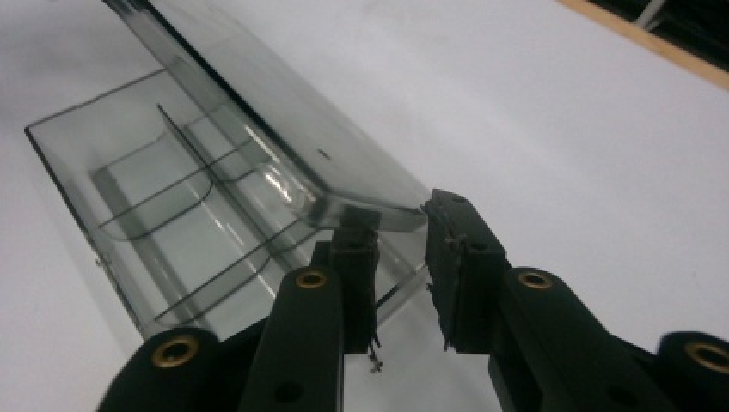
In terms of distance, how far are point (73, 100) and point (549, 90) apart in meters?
0.35

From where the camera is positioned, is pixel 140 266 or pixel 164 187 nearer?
pixel 140 266

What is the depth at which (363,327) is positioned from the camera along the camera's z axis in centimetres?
7.9

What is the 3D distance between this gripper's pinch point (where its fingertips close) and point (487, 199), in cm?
13.9

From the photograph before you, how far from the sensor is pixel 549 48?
317 millimetres

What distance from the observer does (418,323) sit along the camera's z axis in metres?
0.19

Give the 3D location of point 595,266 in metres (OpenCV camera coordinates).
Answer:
(0.133, 0.035, 0.214)

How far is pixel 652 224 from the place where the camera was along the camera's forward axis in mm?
232

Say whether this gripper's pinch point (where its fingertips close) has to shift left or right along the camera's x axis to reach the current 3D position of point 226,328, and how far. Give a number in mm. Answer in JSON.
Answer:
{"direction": "left", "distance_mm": 76}

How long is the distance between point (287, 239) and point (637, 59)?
13.03 inches

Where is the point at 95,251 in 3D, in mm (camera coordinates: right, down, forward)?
(-142, 24, 196)

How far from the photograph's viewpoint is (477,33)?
32.2 centimetres

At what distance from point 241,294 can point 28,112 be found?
0.659ft

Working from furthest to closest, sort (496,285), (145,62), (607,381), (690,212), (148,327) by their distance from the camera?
(145,62) → (690,212) → (148,327) → (496,285) → (607,381)

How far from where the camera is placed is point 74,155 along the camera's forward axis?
221mm

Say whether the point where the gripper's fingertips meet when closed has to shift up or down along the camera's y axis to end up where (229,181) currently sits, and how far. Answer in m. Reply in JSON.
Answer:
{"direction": "up", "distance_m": 0.021}

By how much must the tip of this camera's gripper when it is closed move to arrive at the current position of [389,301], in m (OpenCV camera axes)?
(0.004, 0.043, 0.082)

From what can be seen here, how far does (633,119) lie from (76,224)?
379mm

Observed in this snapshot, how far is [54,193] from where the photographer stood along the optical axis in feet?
0.71

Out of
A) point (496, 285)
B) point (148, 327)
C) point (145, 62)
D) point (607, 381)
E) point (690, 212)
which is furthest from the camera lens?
point (145, 62)

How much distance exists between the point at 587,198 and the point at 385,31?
0.670ft

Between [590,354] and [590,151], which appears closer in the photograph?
[590,354]

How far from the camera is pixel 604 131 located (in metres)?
0.27

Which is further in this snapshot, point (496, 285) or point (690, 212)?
point (690, 212)

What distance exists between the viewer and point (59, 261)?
197 millimetres

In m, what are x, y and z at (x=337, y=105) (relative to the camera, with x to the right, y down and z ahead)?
(-0.019, -0.072, 0.267)

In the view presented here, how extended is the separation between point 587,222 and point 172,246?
24.4 centimetres
